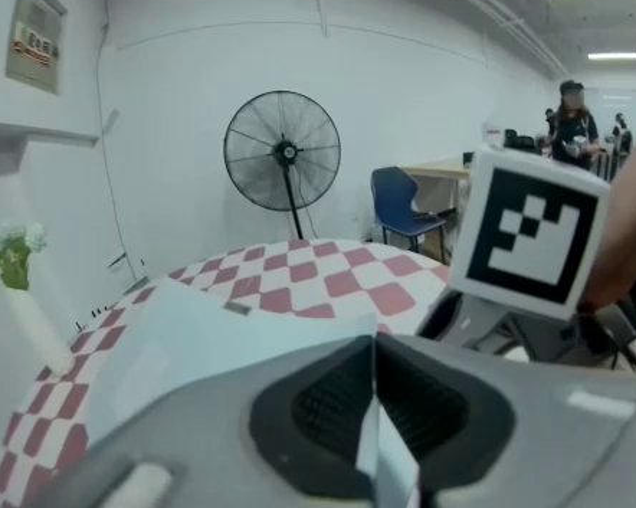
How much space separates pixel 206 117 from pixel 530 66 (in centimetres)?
570.8

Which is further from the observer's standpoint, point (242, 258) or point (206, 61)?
point (206, 61)

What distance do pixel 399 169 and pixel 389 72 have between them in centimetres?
101.0

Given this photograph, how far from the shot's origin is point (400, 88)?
1632mm

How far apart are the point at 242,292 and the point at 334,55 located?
6.342 ft

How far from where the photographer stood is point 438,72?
166.6cm

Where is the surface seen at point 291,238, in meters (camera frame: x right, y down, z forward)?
(-0.223, -0.129, 1.824)

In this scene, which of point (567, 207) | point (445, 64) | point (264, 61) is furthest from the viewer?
point (445, 64)

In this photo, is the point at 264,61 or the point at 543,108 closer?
the point at 264,61

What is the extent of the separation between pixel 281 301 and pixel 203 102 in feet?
5.165

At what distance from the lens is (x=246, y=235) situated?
1.690 m

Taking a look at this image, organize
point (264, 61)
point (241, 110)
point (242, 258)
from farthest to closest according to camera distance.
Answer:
point (264, 61) → point (241, 110) → point (242, 258)

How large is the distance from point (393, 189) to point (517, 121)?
135.77 inches

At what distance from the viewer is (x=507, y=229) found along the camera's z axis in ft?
0.225

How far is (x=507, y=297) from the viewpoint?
7.4 centimetres

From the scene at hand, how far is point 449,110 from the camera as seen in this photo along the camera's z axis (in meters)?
1.882

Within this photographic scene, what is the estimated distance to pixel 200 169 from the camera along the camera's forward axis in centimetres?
142.3

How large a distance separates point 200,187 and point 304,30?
4.772 ft

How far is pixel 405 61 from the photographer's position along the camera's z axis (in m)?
1.530

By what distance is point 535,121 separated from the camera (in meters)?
2.585

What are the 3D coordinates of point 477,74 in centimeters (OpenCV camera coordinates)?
(201.8, -240.7, 180.5)

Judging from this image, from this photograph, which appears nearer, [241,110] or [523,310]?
[523,310]

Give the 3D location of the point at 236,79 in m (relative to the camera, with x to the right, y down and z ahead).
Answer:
(-0.639, -1.201, 1.266)
